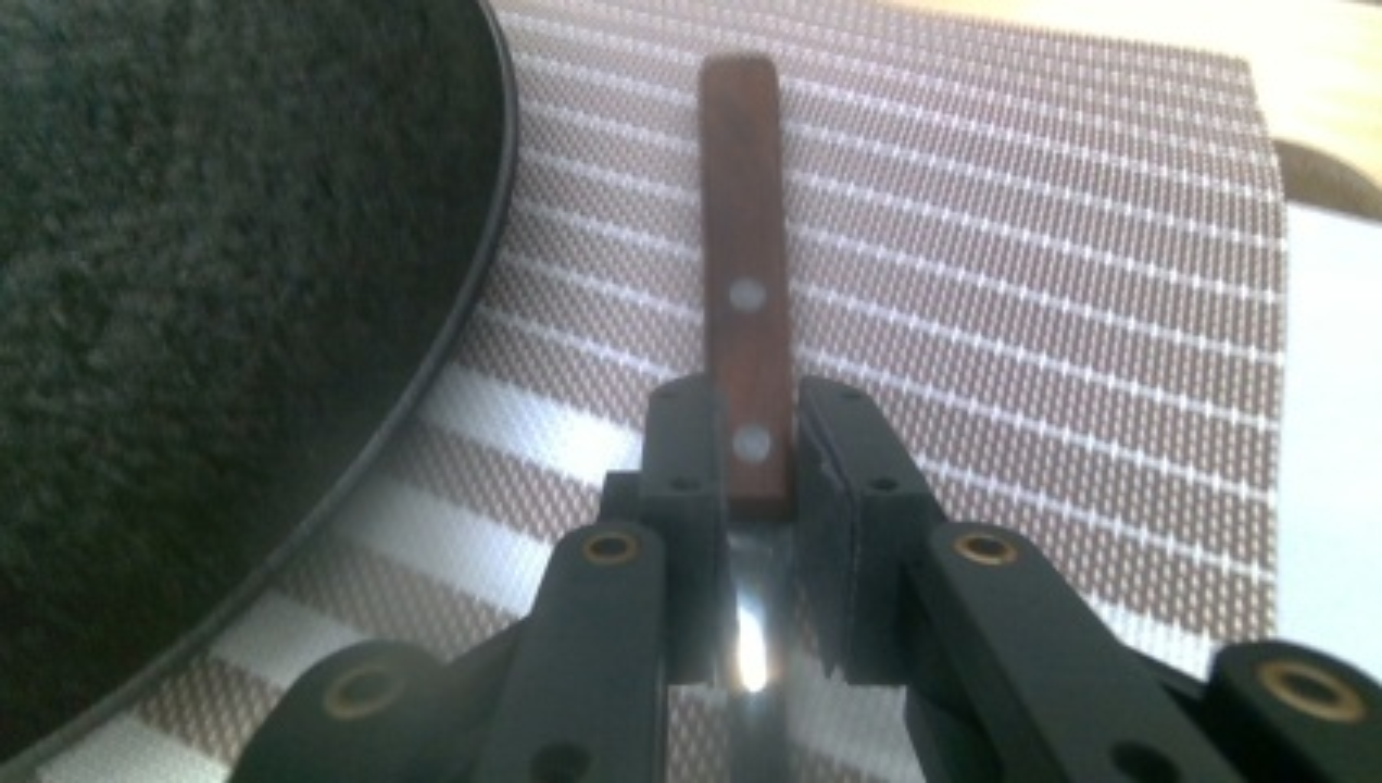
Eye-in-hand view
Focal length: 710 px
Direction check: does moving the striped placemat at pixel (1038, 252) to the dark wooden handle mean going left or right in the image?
left

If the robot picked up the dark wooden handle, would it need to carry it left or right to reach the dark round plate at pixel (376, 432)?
left

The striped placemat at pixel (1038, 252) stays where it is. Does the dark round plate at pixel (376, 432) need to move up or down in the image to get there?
up

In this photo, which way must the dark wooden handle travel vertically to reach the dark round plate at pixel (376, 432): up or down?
down

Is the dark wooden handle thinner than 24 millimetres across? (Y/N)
Y

